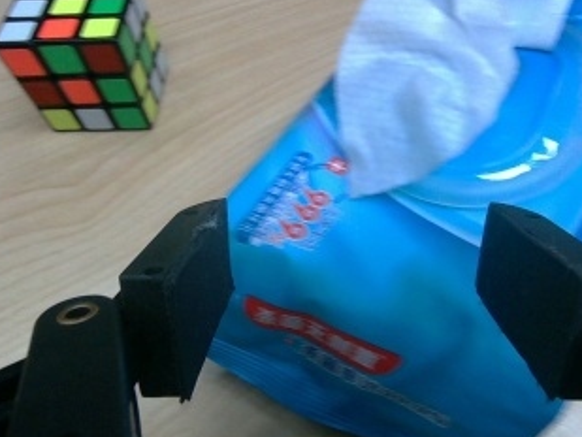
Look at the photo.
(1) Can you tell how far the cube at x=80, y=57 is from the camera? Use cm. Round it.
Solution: 20 cm
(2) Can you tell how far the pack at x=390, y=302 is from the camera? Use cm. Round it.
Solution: 12 cm
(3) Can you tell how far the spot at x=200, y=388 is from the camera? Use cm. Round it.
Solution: 16 cm
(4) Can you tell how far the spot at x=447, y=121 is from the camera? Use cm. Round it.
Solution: 13 cm
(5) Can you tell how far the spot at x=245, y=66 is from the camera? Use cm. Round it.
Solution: 26 cm
